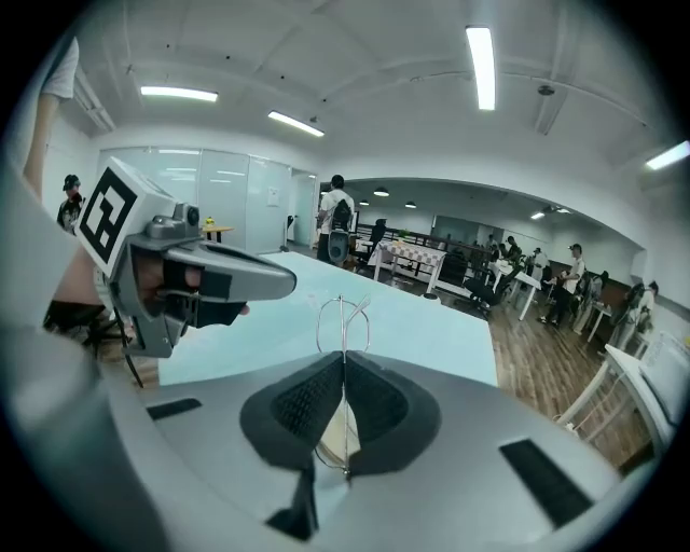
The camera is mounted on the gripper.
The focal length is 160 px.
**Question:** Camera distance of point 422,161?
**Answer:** Roughly 2.654 m.

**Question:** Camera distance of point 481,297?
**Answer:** Roughly 1.899 m.

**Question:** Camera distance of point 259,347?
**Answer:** Roughly 0.308 m.

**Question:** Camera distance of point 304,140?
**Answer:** Roughly 3.568 m.

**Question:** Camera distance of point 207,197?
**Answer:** Roughly 2.561 m.

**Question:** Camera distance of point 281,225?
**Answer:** Roughly 4.003 m.

